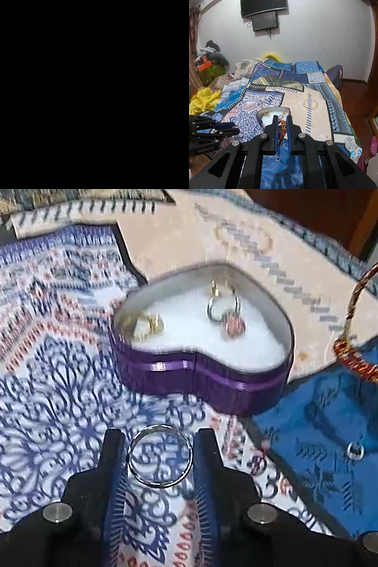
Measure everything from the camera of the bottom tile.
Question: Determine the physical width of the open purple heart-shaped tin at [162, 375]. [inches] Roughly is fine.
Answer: Something like 4 in.

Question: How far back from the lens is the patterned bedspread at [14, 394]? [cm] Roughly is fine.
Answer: 19 cm from the camera.

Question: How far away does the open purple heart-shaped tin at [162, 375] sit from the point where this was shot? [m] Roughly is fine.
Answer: Its depth is about 0.20 m.

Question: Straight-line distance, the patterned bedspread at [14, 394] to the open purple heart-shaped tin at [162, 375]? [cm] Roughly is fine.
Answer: Close to 8 cm.

